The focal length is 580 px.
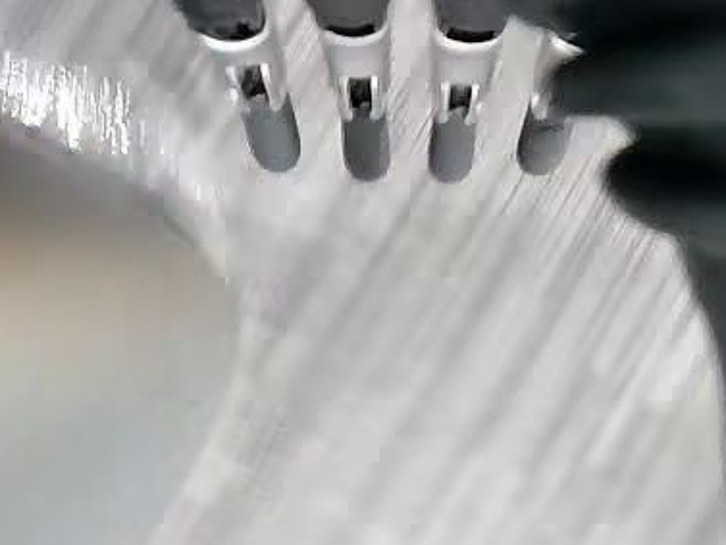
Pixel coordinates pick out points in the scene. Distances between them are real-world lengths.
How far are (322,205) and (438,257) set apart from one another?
0.13 meters

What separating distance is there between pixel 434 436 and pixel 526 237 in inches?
9.15

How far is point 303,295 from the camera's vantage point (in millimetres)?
568

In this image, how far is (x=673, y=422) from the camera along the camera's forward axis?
674 millimetres

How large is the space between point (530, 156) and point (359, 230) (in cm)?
42.0

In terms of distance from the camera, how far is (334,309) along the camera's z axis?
575 mm

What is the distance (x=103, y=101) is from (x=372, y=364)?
1.115ft

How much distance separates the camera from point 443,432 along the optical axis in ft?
2.00

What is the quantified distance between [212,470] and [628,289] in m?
0.48

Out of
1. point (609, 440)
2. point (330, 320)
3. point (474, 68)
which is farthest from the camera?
point (609, 440)

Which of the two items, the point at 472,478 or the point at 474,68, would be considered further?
the point at 472,478

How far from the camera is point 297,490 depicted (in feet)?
1.92

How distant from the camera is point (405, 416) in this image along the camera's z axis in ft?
1.97

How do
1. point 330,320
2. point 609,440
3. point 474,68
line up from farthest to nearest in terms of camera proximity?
point 609,440 > point 330,320 > point 474,68

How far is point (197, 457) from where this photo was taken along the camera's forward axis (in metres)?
0.56

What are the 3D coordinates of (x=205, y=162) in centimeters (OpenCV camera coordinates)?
(-14.0, -9.9, 54.4)

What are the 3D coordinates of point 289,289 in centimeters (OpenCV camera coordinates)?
(-6.8, 1.7, 56.5)

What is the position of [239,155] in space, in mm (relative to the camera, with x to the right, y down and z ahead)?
(-111, -108, 548)

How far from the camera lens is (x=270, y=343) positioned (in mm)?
567

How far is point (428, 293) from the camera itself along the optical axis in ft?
1.94

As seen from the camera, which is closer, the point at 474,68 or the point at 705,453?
the point at 474,68

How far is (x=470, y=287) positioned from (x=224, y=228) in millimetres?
251
